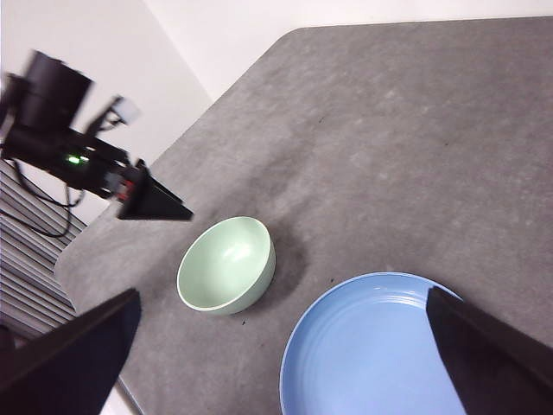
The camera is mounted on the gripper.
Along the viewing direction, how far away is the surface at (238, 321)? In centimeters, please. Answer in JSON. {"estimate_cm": 49.0}
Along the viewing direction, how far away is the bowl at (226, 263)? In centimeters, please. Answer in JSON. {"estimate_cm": 55.7}
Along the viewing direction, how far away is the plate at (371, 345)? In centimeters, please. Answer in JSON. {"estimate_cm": 39.1}
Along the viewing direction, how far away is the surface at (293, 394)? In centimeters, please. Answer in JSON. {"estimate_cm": 38.6}
